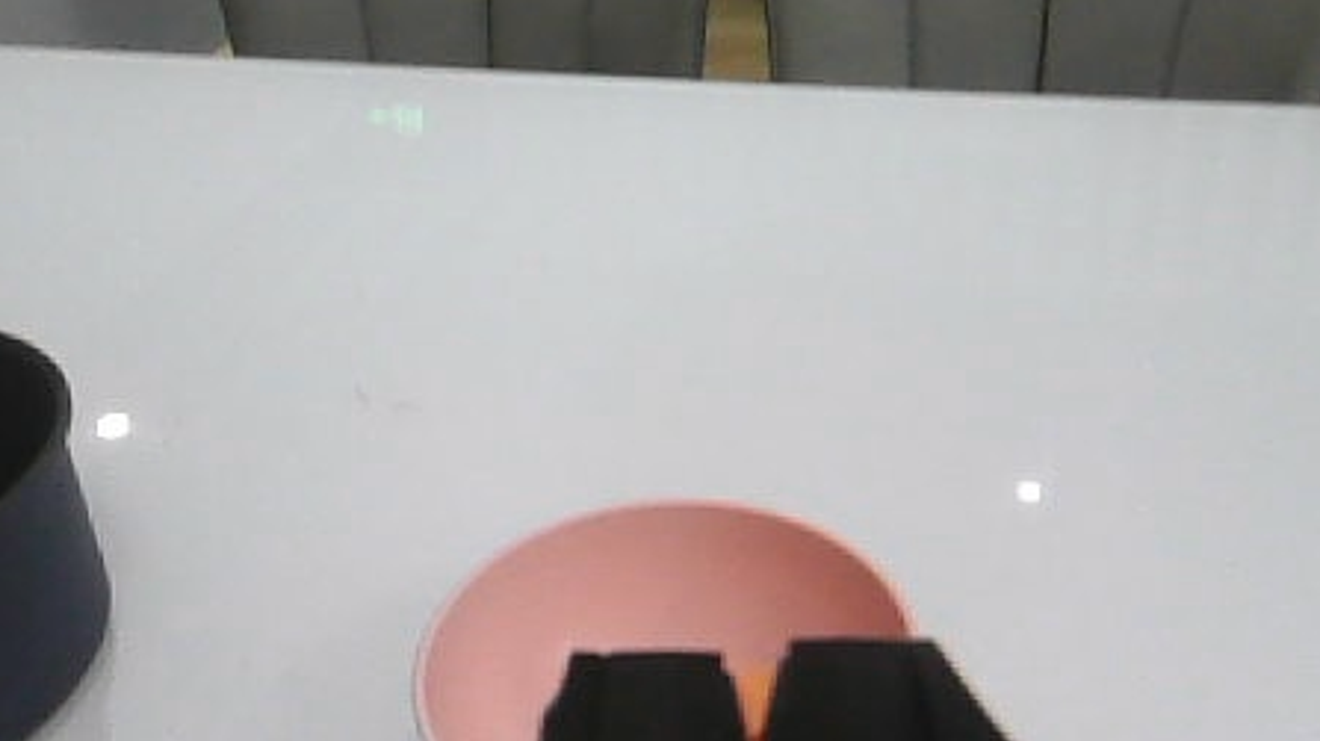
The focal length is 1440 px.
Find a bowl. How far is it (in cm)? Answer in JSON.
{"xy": [733, 583], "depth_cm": 45.8}
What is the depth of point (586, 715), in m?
0.106
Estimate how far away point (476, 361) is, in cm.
63.7
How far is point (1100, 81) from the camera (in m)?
1.305
